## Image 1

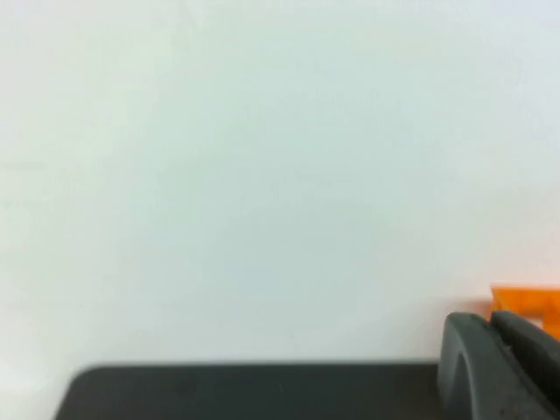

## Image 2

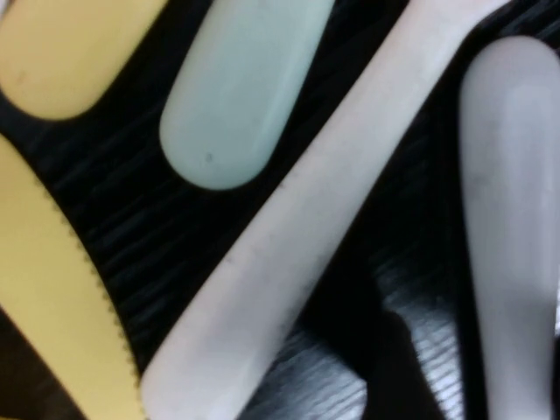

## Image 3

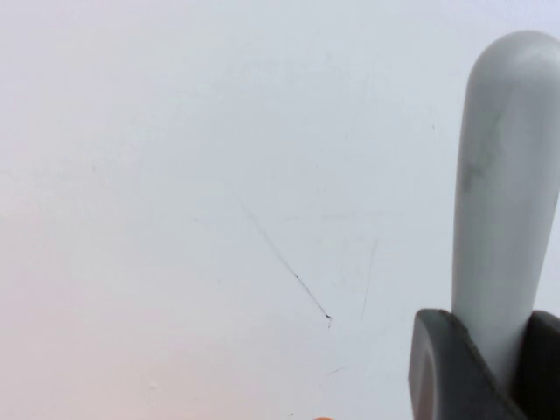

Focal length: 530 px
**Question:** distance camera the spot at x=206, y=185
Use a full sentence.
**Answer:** From the viewpoint of this photo, the spot at x=206, y=185 is 26.8 cm away.

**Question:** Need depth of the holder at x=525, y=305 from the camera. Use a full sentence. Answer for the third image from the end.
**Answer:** The image puts the holder at x=525, y=305 at a depth of 55.3 cm.

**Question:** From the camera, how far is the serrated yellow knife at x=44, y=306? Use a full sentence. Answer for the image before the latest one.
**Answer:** The camera is separated from the serrated yellow knife at x=44, y=306 by 11.0 cm.

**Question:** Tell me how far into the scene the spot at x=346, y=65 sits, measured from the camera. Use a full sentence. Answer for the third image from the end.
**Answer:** The image puts the spot at x=346, y=65 at a depth of 46.3 cm.

